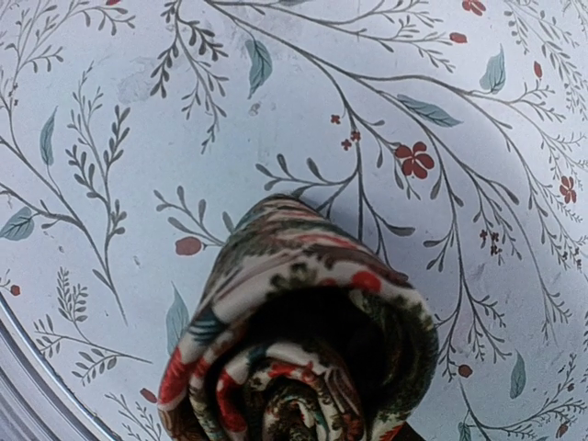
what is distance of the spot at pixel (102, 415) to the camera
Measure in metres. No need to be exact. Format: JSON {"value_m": 0.11}
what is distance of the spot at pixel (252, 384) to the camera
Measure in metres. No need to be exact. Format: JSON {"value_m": 0.06}
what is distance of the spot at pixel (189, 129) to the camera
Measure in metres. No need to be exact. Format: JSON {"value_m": 0.11}
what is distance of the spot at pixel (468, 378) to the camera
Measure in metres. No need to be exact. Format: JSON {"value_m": 0.11}
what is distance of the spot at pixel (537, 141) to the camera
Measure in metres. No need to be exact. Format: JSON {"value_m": 0.11}
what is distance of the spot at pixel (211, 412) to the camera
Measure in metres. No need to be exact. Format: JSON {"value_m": 0.06}
